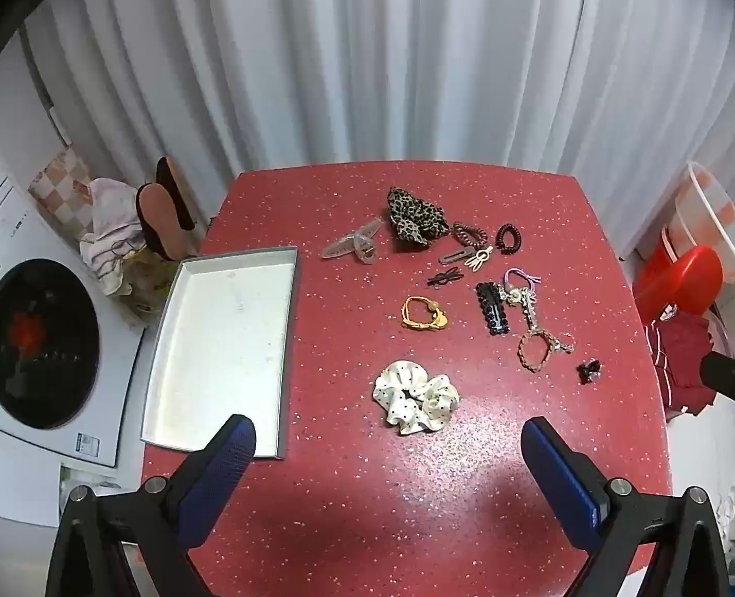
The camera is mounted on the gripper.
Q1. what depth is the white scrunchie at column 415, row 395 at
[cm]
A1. 33.8 centimeters

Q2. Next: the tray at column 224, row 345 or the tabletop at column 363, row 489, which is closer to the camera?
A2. the tabletop

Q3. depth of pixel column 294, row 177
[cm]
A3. 60.9 centimeters

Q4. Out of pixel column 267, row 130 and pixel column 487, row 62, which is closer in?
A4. pixel column 487, row 62

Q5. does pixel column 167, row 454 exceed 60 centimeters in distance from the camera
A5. no

